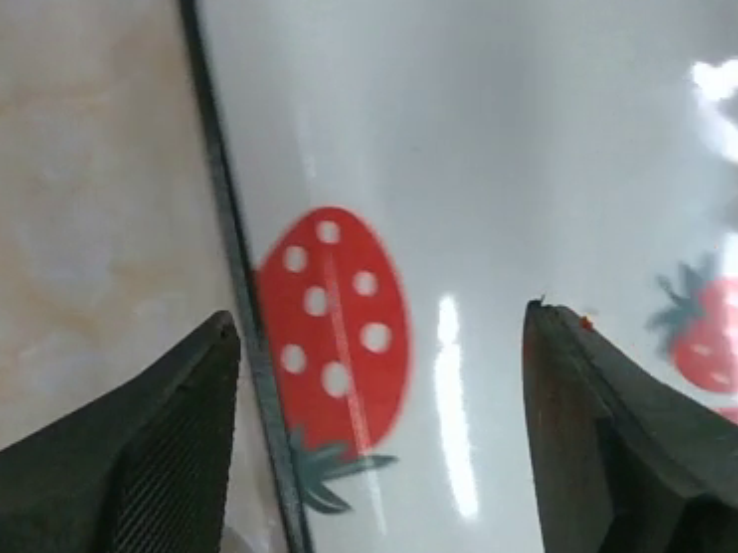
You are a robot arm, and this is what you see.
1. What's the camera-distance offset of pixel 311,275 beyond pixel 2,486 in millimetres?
Approx. 150 mm.
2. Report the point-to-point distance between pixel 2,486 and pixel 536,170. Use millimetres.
Approx. 167 mm.
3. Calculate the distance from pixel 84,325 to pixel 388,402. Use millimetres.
Approx. 84 mm.
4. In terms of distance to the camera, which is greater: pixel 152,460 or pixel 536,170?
Pixel 536,170.
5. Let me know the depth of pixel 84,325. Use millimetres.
Approx. 232 mm.
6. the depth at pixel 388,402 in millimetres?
Approx. 235 mm.
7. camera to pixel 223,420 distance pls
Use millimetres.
Approx. 123 mm.
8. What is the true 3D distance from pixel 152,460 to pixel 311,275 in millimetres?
Approx. 140 mm.
